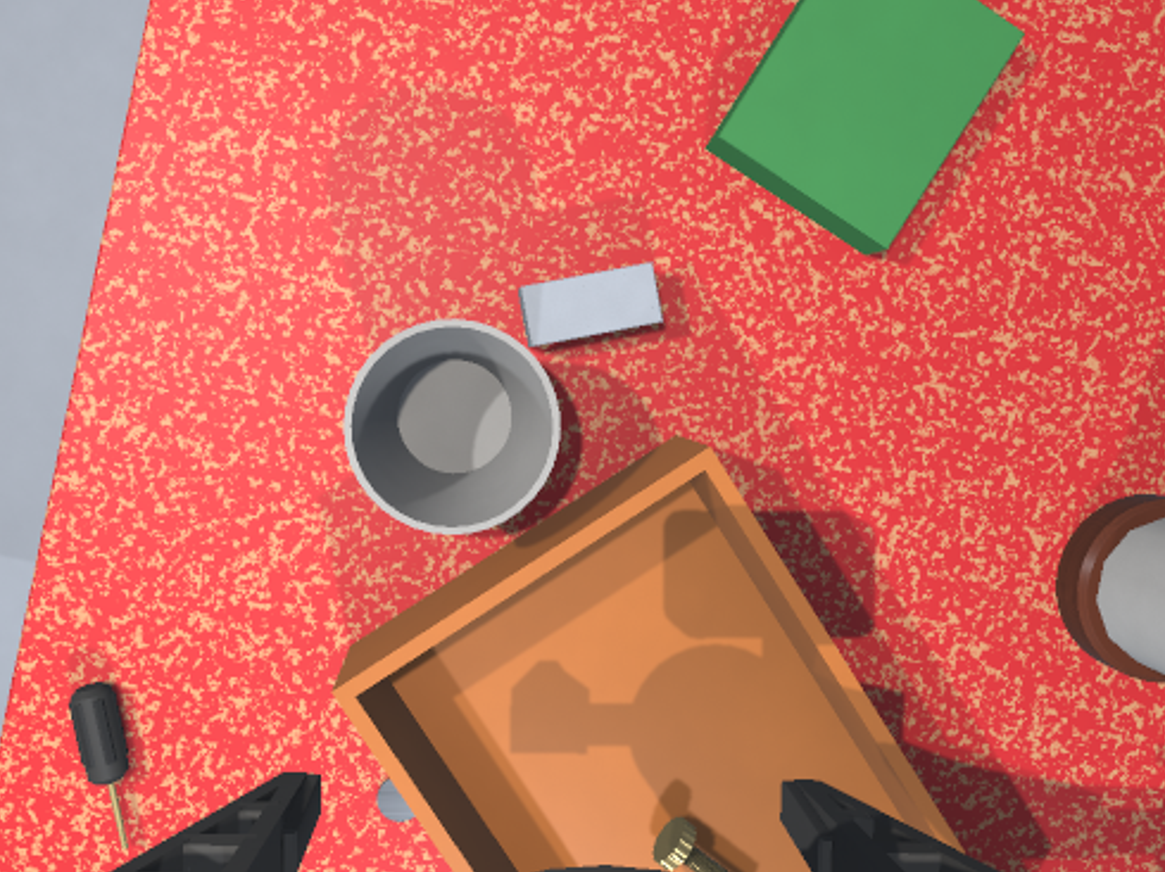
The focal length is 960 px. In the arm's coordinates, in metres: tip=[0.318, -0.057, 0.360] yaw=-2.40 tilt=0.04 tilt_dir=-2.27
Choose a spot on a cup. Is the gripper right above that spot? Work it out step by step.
Cup: at (452, 426)
Spot straight below the gripper: (495, 510)
Gap right in the picture ≈ -0.021 m
Gap up in the picture ≈ 0.041 m
Picture right, in the arm's axes = (cos(yaw), sin(yaw)) = (cos(-2.40), sin(-2.40)) = (-0.737, -0.675)
Picture up, in the arm's axes = (-sin(yaw), cos(yaw)) = (0.675, -0.737)
Move = gap right × picture right + gap up × picture up = -0.021 × (-0.737, -0.675) + 0.041 × (0.675, -0.737) = (0.043, -0.016) m
Target = tip + move = (0.318, -0.057) + (0.043, -0.016) = (0.361, -0.073) m
Distance to move = √(0.043² + (-0.016)²) = 0.046 m
Lined up (within 0.02 m)? 0.046 ≥ 0.02, so no
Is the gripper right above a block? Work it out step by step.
Block: at (590, 305)
Spot straight below the gripper: (495, 510)
Gap right in the picture ≈ 0.040 m
Gap up in the picture ≈ 0.098 m
Picture right, in the arm's axes = (cos(yaw), sin(yaw)) = (cos(-2.40), sin(-2.40)) = (-0.737, -0.675)
Picture up, in the arm's axes = (-sin(yaw), cos(yaw)) = (0.675, -0.737)
Move = gap right × picture right + gap up × picture up = 0.040 × (-0.737, -0.675) + 0.098 × (0.675, -0.737) = (0.037, -0.099) m
Target = tip + move = (0.318, -0.057) + (0.037, -0.099) = (0.355, -0.156) m
Distance to move = √(0.037² + (-0.099)²) = 0.106 m
Lined up (within 0.02 m)? 0.106 ≥ 0.02, so no
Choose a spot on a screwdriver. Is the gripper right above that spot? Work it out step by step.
Screwdriver: at (101, 740)
Spot straight below the gripper: (495, 510)
Gap right in the picture ≈ -0.177 m
Gap up in the picture ≈ -0.105 m
Picture right, in the arm's axes = (cos(yaw), sin(yaw)) = (cos(-2.40), sin(-2.40)) = (-0.737, -0.675)
Picture up, in the arm's axes = (-sin(yaw), cos(yaw)) = (0.675, -0.737)
Move = gap right × picture right + gap up × picture up = -0.177 × (-0.737, -0.675) + (-0.105) × (0.675, -0.737) = (0.060, 0.197) m
Target = tip + move = (0.318, -0.057) + (0.060, 0.197) = (0.378, 0.140) m
Distance to move = √(0.060² + 0.197²) = 0.206 m
Lined up (within 0.02 m)? 0.206 ≥ 0.02, so no
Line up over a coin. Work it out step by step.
Coin: at (393, 804)
Spot straight below the gripper: (495, 510)
Gap right in the picture ≈ -0.045 m
Gap up in the picture ≈ -0.143 m
Picture right, in the arm's axes = (cos(yaw), sin(yaw)) = (cos(-2.40), sin(-2.40)) = (-0.737, -0.675)
Picture up, in the arm's axes = (-sin(yaw), cos(yaw)) = (0.675, -0.737)
Move = gap right × picture right + gap up × picture up = -0.045 × (-0.737, -0.675) + (-0.143) × (0.675, -0.737) = (-0.063, 0.136) m
Target = tip + move = (0.318, -0.057) + (-0.063, 0.136) = (0.255, 0.079) m
Distance to move = √((-0.063)² + 0.136²) = 0.150 m
Lined up before the move (within 0.02 m)? 0.150 ≥ 0.02, so no
